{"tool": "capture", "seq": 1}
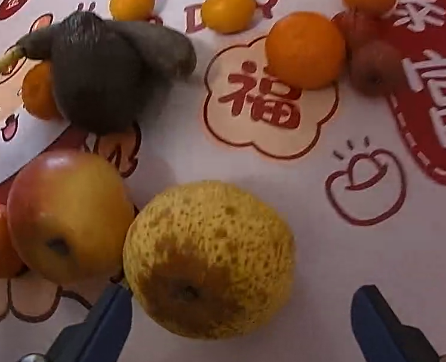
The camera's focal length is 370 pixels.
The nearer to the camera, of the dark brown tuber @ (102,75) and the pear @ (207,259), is the pear.
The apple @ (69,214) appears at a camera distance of 0.147m.
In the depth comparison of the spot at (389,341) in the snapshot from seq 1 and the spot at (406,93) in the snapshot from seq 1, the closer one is the spot at (389,341) in the snapshot from seq 1.
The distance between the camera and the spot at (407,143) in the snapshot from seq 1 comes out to 0.179m.
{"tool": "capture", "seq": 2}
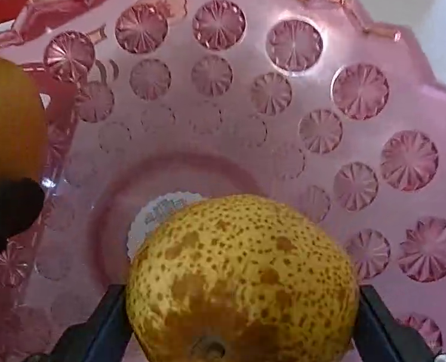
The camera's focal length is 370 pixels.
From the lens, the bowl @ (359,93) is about 0.168m away.
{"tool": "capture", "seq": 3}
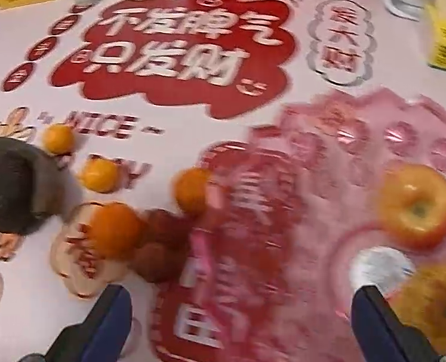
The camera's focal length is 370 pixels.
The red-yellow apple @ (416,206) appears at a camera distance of 0.229m.
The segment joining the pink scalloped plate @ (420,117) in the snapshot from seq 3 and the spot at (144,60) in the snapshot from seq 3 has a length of 0.330m.
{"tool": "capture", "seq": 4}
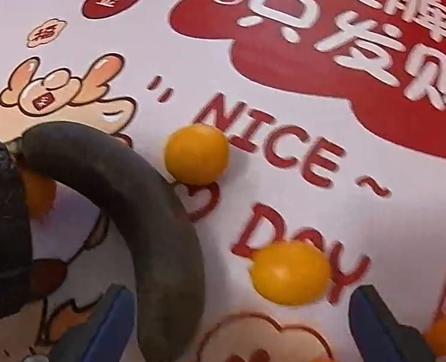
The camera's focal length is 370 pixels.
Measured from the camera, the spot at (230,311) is 0.167m away.
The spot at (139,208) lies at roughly 0.158m from the camera.
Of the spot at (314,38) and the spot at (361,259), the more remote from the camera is the spot at (314,38).
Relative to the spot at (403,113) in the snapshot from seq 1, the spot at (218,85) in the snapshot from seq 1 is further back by 0.031m.
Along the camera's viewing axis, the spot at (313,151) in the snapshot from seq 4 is 0.207m out.
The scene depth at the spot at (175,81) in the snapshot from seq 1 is 0.225m.
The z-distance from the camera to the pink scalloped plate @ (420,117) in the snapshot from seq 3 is 0.270m.
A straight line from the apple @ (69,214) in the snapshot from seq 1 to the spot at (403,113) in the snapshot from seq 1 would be 0.179m long.
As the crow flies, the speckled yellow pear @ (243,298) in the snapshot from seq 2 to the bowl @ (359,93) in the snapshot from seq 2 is 0.129m.
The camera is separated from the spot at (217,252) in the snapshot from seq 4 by 0.182m.
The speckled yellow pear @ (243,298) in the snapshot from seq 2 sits 0.081m from the camera.
